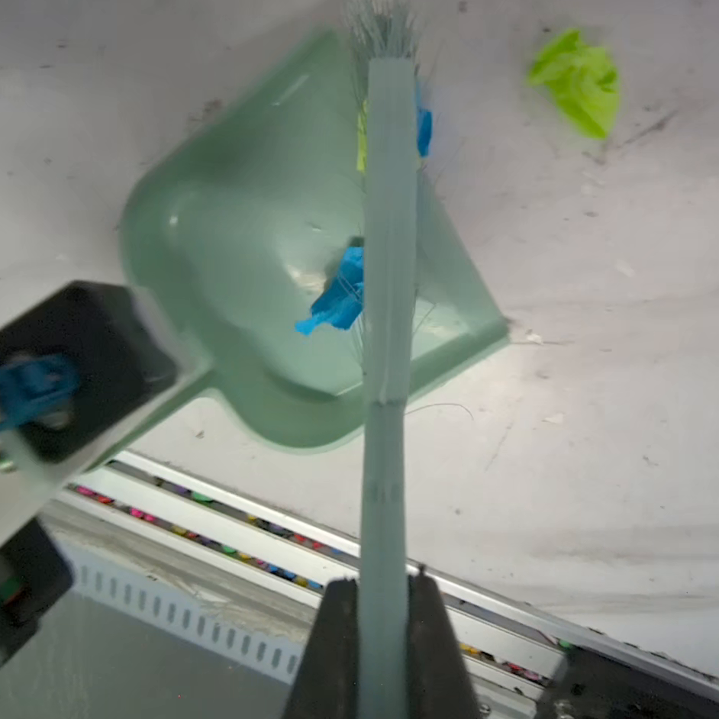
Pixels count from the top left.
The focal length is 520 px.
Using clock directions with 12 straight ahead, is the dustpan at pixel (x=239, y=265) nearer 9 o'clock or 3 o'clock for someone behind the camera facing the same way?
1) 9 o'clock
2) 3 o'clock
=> 1)
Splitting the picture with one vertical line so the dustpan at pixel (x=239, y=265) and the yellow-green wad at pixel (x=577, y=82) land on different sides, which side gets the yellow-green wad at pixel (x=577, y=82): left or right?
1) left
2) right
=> 2)
